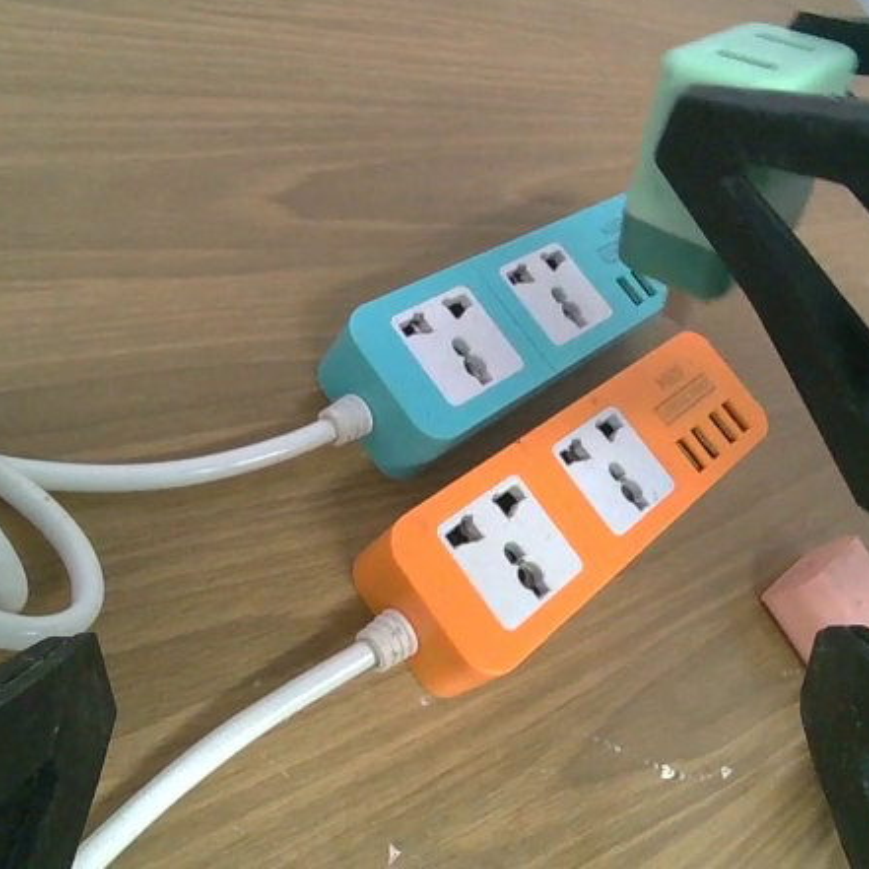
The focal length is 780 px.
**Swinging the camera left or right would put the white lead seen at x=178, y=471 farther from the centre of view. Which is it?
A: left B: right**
B

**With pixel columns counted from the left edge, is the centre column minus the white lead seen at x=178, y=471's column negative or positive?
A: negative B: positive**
B

